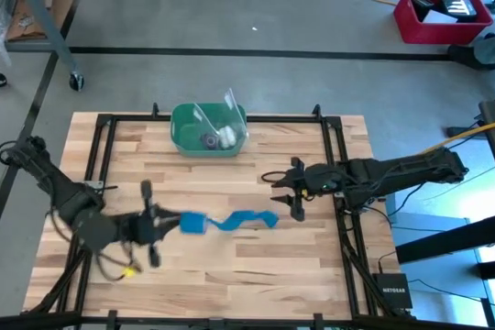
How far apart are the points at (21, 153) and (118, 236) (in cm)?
28.6
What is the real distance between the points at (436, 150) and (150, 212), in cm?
69.4
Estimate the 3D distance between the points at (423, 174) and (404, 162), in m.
0.132
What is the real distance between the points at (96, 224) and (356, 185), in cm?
58.6
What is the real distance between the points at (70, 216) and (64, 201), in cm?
3.6
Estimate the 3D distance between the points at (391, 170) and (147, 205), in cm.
58.5
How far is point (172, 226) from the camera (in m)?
0.625
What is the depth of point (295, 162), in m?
0.843
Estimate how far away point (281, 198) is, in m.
0.839
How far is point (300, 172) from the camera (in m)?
0.781
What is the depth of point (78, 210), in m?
0.575
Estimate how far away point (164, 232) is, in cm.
60.9
